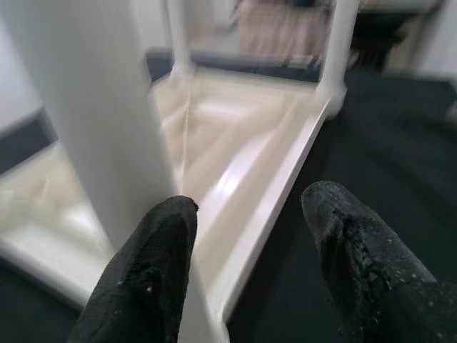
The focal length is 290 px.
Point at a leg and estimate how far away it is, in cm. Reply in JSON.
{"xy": [93, 114], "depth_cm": 7.9}
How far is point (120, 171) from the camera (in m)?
0.088
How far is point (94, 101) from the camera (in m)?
0.078
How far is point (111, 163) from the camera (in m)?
0.086
